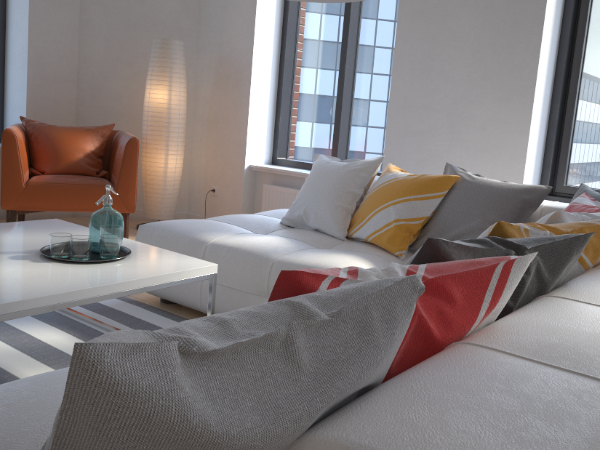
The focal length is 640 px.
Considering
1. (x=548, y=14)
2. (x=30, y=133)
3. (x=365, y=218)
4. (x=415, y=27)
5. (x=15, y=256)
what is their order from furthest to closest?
(x=30, y=133)
(x=415, y=27)
(x=548, y=14)
(x=365, y=218)
(x=15, y=256)

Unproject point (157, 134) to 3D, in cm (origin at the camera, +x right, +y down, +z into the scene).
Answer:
(-113, -72, 513)

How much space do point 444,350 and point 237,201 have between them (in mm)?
4554

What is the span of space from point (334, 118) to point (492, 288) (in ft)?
13.8

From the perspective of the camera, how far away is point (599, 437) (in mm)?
689

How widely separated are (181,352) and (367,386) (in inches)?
12.2

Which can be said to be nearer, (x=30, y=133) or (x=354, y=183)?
(x=354, y=183)

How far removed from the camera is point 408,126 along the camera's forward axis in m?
4.39

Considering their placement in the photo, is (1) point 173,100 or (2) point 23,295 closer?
(2) point 23,295

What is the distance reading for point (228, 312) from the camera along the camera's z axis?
73 centimetres

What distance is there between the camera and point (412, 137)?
4377 mm

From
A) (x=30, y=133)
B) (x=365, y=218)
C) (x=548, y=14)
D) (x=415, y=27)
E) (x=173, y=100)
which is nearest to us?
(x=365, y=218)

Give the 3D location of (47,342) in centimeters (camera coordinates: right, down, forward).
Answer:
(-105, 49, 272)

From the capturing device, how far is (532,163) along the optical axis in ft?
13.2

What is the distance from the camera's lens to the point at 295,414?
25.2 inches

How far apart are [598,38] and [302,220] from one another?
227 cm

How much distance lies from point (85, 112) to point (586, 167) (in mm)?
3996

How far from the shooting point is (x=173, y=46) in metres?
5.07

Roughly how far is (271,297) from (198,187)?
16.1 feet

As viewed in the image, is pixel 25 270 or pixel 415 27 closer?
pixel 25 270

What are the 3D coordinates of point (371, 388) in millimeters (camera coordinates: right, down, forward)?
(91, 209, 831)

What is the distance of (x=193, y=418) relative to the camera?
0.54 metres

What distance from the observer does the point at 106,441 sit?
1.69 feet
